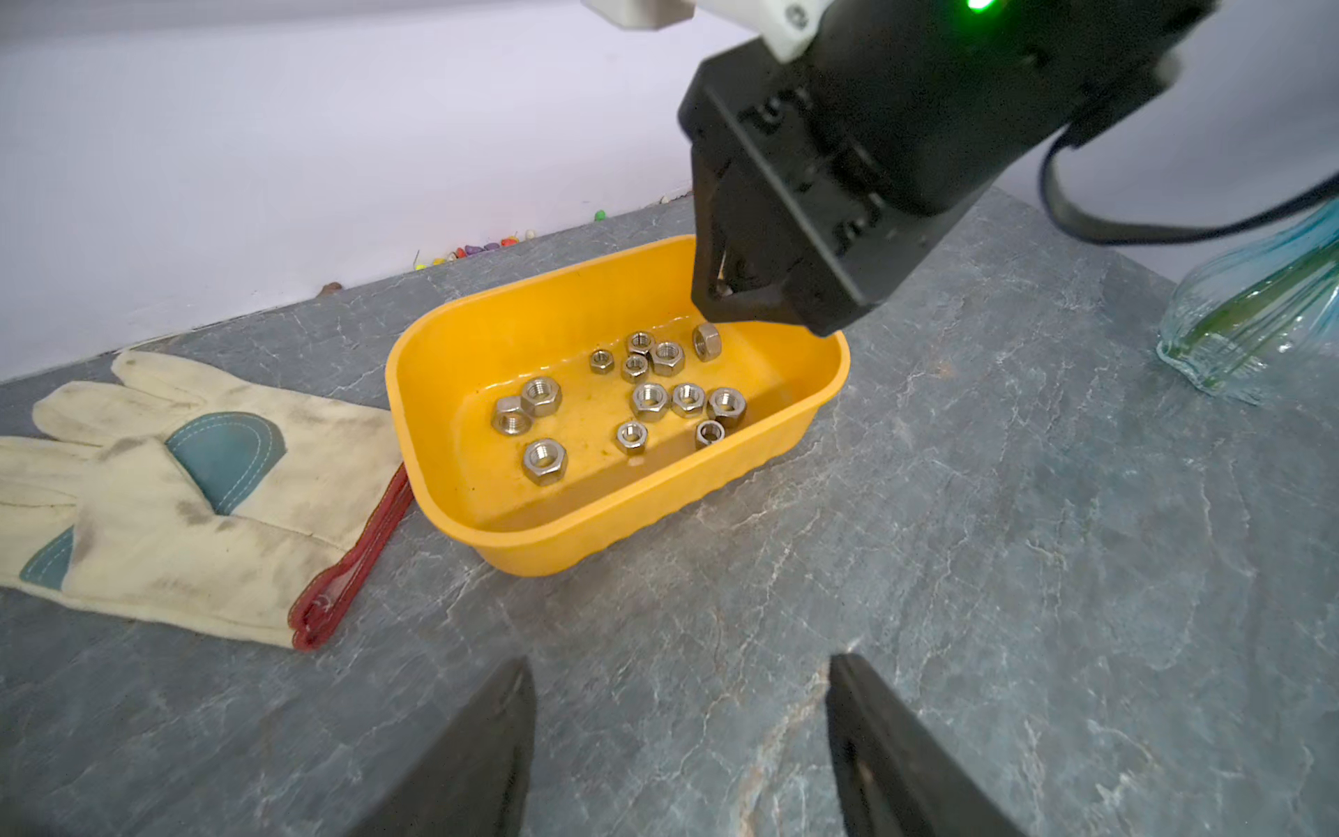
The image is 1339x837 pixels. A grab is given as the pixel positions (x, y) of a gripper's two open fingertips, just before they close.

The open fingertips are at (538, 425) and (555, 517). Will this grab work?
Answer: No

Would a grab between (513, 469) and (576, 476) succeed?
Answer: Yes

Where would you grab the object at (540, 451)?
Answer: [[505, 481], [587, 455]]

